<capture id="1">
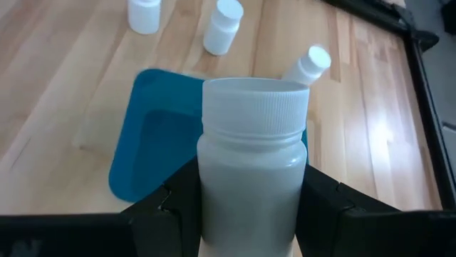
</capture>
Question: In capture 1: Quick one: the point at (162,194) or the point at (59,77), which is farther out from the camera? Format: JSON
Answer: {"value": "point at (59,77)"}

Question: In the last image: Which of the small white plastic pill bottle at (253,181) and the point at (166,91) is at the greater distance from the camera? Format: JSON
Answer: {"value": "point at (166,91)"}

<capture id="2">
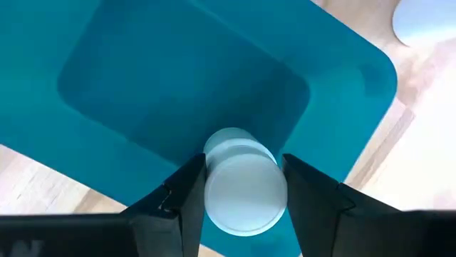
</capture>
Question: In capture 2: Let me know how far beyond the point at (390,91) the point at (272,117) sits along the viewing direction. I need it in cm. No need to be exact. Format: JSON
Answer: {"value_cm": 6}

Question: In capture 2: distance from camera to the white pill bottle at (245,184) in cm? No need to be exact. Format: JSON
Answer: {"value_cm": 9}

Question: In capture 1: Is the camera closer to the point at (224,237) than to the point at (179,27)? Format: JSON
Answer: {"value": true}

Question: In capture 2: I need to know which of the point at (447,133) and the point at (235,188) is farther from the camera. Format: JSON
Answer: {"value": "point at (447,133)"}

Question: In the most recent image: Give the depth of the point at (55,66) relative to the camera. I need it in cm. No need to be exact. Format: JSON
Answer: {"value_cm": 15}

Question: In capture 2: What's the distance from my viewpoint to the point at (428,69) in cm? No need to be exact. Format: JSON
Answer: {"value_cm": 19}

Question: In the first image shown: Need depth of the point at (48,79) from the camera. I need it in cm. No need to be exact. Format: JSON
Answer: {"value_cm": 26}

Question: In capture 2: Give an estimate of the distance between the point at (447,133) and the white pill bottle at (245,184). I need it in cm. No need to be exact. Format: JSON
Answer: {"value_cm": 21}

